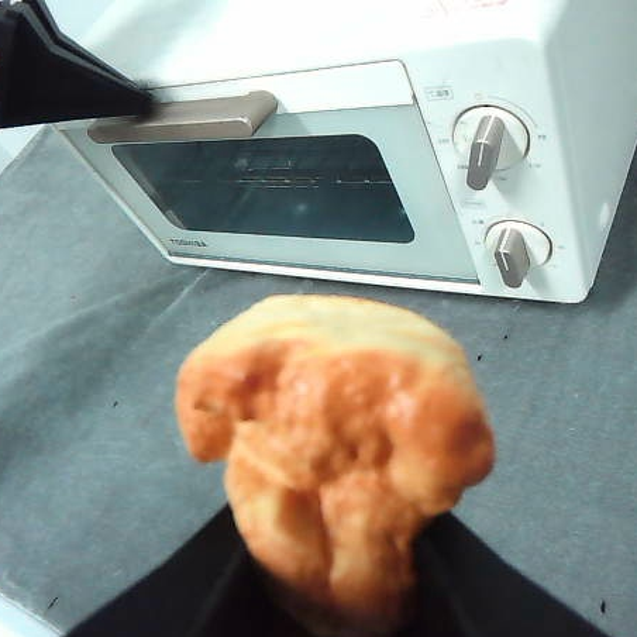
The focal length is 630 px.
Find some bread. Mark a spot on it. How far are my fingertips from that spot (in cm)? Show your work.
Where the fingertips would meet: at (334, 488), depth ≈ 12.3 cm
Bread: at (336, 438), depth ≈ 8.3 cm
Forward = object depth − fingertip depth = 8.3 − 12.3 = -4.0 cm
Right of the fingertips ≈ 0.0 cm
Down from the fingertips ≈ -1.6 cm
Total distance = √(forward² + right² + down²) = √((-4.0)² + 0.0² + (-1.6)²) = 4.3 cm
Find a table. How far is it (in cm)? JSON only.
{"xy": [629, 464], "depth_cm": 34.0}
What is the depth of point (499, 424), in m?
0.38
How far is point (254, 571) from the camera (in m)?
0.09
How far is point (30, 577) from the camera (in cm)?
45.9
